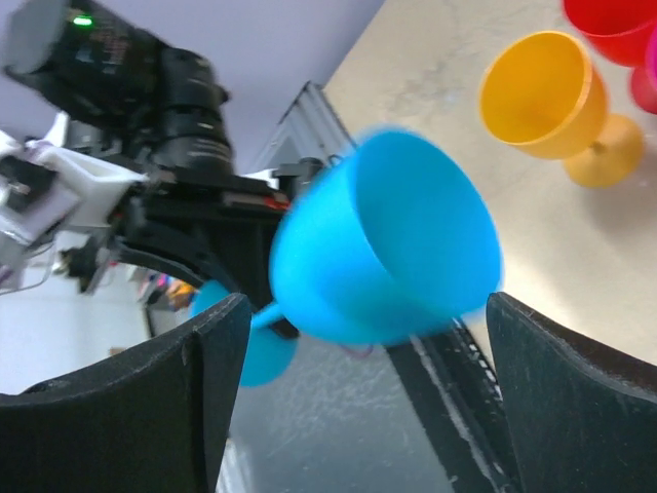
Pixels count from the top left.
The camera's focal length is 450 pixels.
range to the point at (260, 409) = 759mm
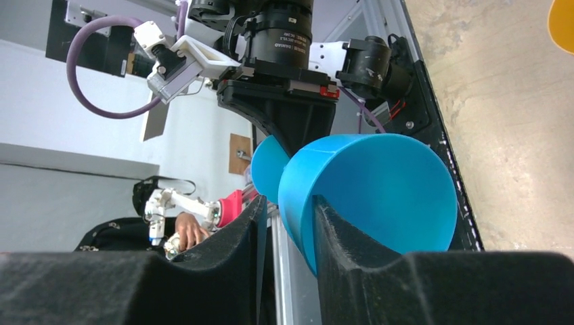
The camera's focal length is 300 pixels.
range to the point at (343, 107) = 694mm
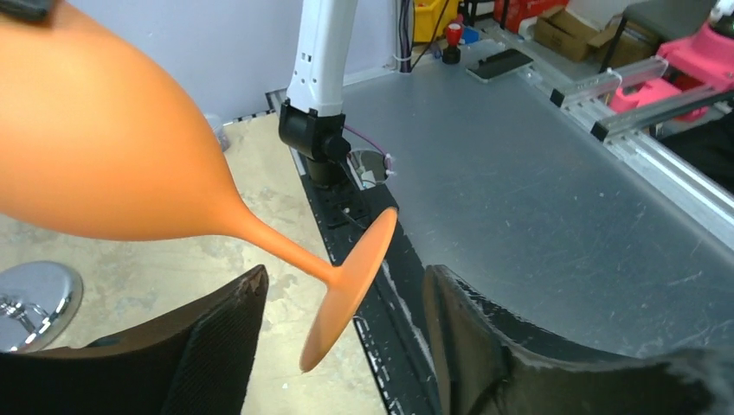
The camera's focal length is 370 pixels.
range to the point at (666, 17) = 1715mm
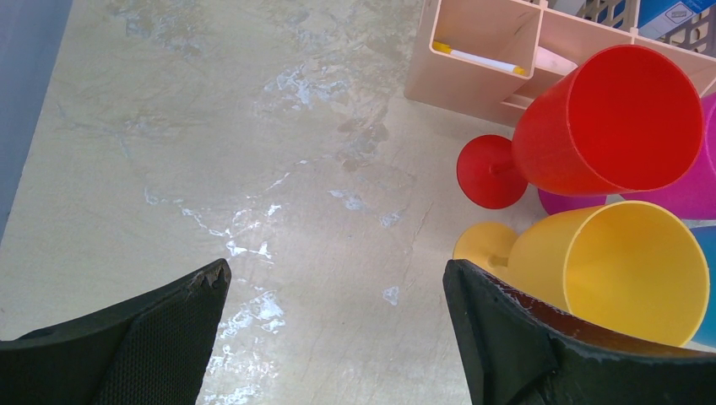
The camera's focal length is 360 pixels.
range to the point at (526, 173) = 244mm
